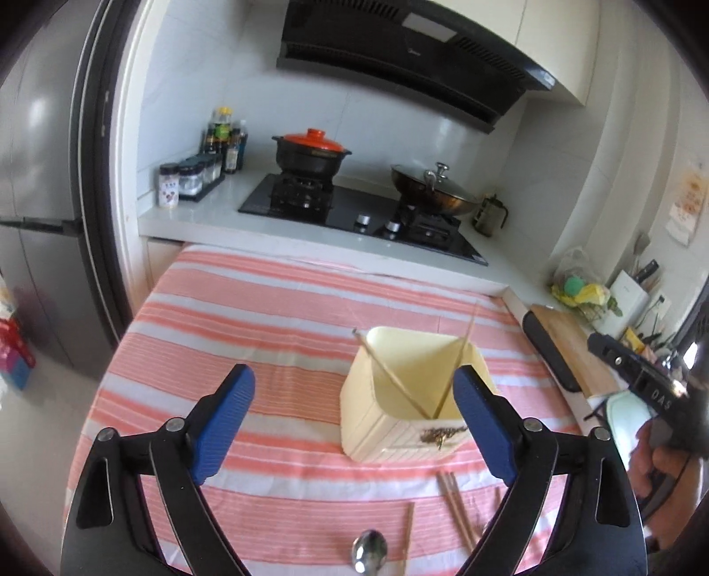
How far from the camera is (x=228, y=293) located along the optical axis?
46.6 cm

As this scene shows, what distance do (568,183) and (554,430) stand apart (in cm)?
83.0

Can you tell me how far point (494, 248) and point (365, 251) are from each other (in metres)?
0.678

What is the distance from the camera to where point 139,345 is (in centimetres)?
31.4

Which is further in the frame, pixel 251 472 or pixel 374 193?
pixel 374 193

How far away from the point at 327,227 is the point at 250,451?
0.546m

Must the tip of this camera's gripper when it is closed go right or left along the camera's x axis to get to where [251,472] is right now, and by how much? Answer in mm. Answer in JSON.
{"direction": "left", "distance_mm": 114}

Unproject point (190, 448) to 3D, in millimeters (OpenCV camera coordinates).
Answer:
(-48, 46, 61)

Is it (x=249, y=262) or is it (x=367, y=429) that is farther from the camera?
(x=249, y=262)

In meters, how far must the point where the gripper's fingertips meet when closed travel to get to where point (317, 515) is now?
0.234

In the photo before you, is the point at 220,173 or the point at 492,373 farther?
the point at 220,173

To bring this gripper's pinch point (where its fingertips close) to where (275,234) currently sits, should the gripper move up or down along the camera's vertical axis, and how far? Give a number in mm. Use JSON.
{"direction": "up", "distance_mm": 166}

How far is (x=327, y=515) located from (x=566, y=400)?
0.584 metres

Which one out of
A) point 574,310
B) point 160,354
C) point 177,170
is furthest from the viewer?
point 574,310

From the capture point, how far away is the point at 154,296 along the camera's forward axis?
1.314ft

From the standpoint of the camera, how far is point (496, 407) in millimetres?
78

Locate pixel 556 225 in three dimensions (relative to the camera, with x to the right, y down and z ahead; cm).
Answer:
(73.8, -24.6, 76.6)

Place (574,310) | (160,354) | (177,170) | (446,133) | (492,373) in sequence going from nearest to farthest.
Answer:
1. (160,354)
2. (492,373)
3. (177,170)
4. (574,310)
5. (446,133)

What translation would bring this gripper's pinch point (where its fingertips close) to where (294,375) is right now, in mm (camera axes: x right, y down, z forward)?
(-82, 83, 244)

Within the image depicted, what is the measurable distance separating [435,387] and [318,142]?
2.299 ft

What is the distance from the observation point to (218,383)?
32.4cm

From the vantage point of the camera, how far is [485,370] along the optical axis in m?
0.307

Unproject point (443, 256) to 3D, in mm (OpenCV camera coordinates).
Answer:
(260, -104, 745)

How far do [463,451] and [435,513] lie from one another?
11.0cm

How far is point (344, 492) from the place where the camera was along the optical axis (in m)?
0.257

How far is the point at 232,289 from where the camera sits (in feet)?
1.566

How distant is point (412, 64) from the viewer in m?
0.678
